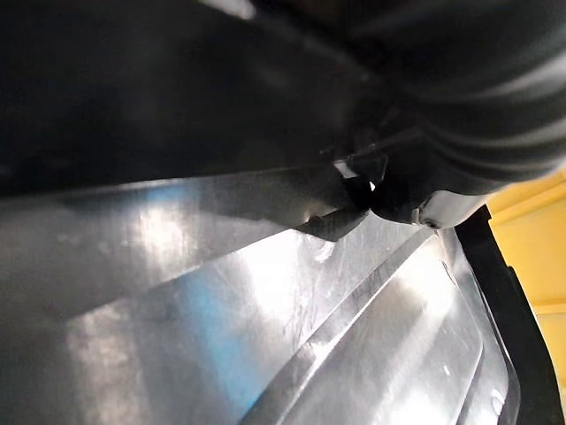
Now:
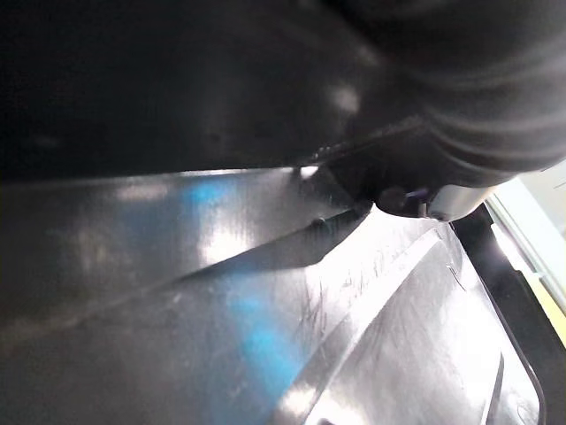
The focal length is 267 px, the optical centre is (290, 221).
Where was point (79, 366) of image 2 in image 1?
out of view
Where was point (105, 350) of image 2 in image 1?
out of view
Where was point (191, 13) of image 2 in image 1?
on the gripper
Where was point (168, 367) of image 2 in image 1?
out of view
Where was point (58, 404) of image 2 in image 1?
out of view
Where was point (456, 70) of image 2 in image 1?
on the gripper
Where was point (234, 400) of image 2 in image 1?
out of view
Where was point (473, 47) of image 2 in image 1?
on the gripper
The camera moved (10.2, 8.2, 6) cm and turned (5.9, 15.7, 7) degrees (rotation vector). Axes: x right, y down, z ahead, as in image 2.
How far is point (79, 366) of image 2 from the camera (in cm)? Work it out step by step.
Same point in image 1: out of view, so can't triangulate
Estimated depth ≈ 6.7 cm
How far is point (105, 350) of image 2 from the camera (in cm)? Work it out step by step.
Same point in image 1: out of view, so can't triangulate
Estimated depth ≈ 7.1 cm
